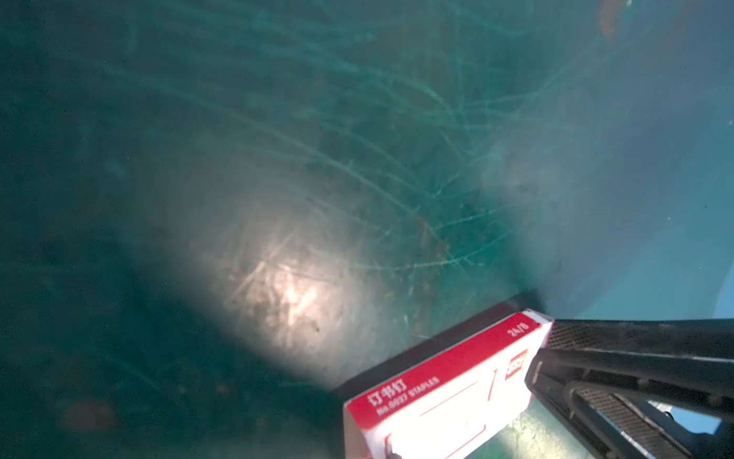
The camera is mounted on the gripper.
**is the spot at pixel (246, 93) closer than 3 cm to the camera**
No

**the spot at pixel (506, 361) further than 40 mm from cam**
Yes

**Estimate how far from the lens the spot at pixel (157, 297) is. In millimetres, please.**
Approx. 54 mm

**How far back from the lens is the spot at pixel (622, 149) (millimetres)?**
Approx. 119 mm

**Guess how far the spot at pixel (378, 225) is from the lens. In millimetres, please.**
Approx. 73 mm

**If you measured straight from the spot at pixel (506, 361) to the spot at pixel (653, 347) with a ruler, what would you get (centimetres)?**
Approx. 4.9 cm

